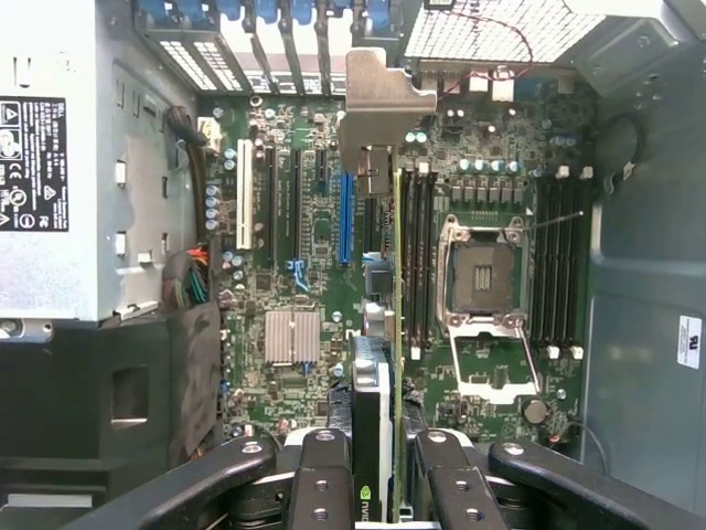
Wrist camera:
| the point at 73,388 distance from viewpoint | 21 centimetres |
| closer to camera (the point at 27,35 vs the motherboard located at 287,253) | the point at 27,35 |
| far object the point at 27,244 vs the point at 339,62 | the point at 339,62 |
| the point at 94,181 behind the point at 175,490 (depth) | 13 centimetres |
